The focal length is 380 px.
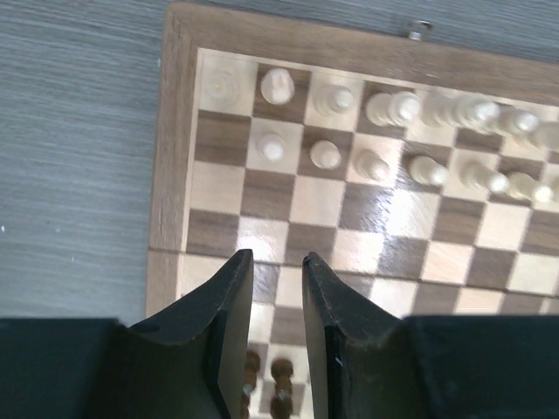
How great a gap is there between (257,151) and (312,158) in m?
0.033

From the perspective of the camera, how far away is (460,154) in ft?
0.750

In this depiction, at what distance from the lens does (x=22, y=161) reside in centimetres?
24.6

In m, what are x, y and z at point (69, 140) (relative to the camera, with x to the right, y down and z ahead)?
(-0.135, -0.045, 0.244)

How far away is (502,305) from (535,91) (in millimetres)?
141

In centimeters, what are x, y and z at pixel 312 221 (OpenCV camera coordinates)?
(2.1, 0.7, 23.6)

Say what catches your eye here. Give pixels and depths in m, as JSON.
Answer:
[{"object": "board", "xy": [170, 175], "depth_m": 0.226}]

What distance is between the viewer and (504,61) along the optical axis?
216 mm

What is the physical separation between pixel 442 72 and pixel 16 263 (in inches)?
12.03

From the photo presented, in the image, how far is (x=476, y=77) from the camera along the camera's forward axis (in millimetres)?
218

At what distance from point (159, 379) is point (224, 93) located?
190mm

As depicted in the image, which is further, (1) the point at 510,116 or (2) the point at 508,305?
(2) the point at 508,305

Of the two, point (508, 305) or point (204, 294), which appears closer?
point (204, 294)

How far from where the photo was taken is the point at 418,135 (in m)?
0.225

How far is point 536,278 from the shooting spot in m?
0.251

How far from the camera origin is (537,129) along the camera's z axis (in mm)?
210

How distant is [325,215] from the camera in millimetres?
235

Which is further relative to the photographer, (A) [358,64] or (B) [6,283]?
(B) [6,283]
